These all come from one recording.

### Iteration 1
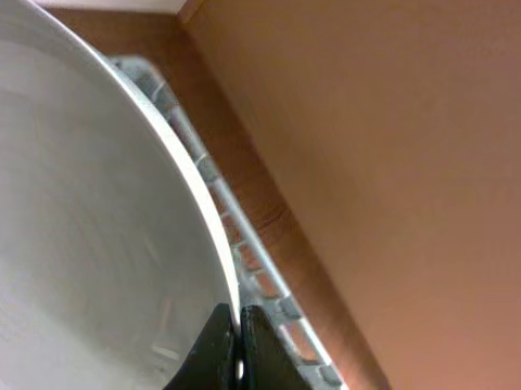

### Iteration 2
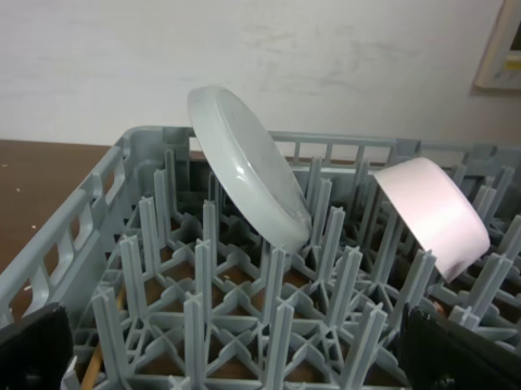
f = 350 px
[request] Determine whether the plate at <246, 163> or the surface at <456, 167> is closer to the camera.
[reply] The plate at <246, 163>
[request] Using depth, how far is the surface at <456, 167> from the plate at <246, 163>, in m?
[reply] 0.308 metres
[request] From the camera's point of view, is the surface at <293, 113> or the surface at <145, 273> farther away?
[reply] The surface at <293, 113>
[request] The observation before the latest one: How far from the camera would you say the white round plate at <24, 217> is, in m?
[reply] 0.113 metres
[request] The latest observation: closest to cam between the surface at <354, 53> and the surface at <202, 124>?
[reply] The surface at <202, 124>
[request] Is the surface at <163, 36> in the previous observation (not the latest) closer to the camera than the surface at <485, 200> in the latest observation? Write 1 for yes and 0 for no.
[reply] 0
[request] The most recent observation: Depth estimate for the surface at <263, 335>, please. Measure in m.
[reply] 0.280 metres
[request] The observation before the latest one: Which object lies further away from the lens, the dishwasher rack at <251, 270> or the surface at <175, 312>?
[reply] The dishwasher rack at <251, 270>
